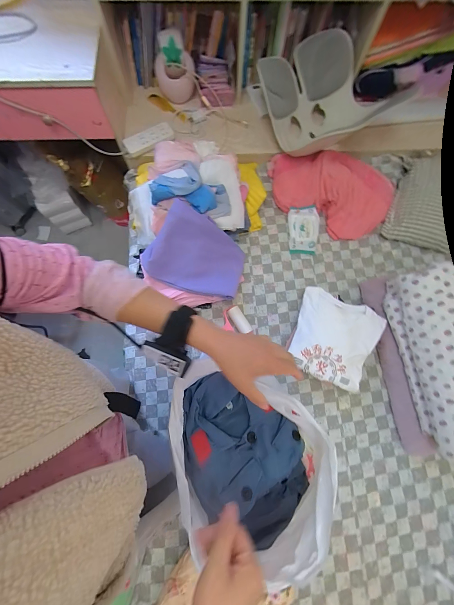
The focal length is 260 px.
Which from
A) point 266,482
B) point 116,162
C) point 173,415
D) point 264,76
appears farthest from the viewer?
point 116,162

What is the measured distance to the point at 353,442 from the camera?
0.79 meters

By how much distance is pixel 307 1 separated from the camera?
808mm

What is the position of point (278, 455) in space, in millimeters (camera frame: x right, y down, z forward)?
(98, 288, 481)

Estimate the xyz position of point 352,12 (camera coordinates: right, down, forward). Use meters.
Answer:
(0.419, -0.971, 0.852)

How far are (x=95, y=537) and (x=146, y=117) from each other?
4.301 feet

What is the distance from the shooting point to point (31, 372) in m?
0.23

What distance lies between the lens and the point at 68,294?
0.30 metres

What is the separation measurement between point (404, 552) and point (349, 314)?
67.7cm

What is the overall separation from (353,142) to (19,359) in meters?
1.31

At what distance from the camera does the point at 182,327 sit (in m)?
0.34

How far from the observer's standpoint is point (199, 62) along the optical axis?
0.99m

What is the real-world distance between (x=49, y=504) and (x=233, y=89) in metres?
1.28

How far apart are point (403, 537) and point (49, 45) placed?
5.797 feet

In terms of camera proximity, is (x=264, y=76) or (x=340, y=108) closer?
(x=264, y=76)

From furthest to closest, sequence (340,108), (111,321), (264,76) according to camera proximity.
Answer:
1. (340,108)
2. (264,76)
3. (111,321)

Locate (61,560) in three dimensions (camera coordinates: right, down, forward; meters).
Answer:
(-0.111, 0.173, 0.171)

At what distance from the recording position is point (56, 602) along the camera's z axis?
0.17 m

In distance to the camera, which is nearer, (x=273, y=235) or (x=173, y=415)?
(x=173, y=415)

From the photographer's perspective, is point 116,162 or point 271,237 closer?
point 271,237

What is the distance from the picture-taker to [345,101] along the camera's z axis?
3.280 ft

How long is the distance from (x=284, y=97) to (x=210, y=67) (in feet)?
1.10

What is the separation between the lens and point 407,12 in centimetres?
80.9
